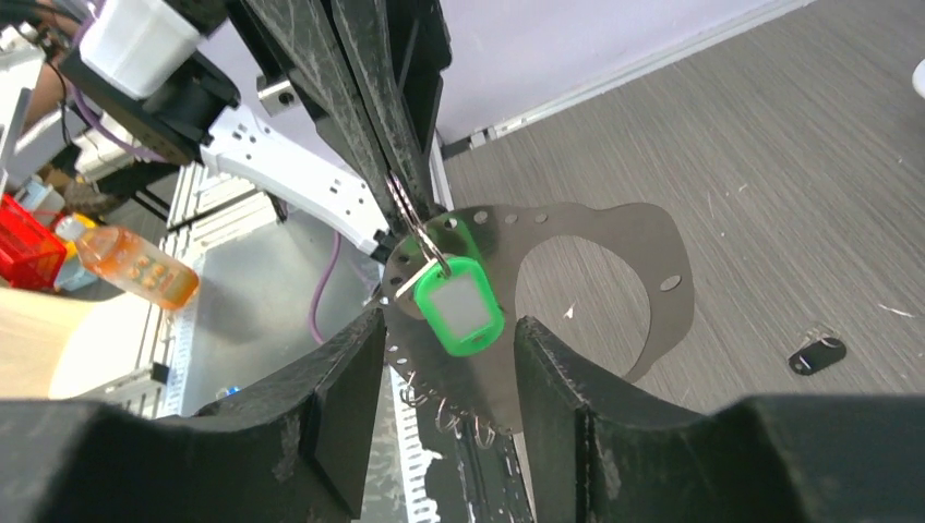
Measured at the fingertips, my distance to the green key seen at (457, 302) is 0.018m.
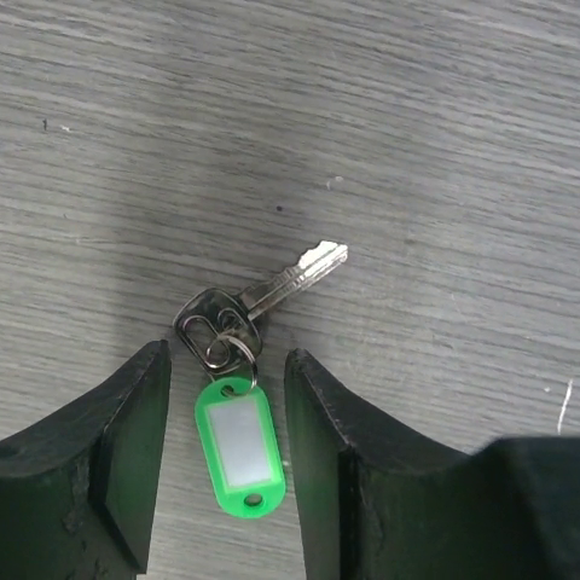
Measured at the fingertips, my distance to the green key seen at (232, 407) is 0.014m.
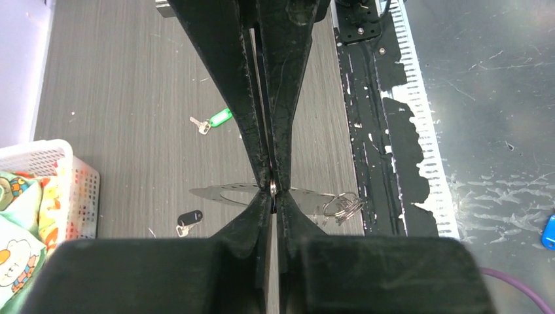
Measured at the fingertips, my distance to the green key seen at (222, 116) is 0.413m.
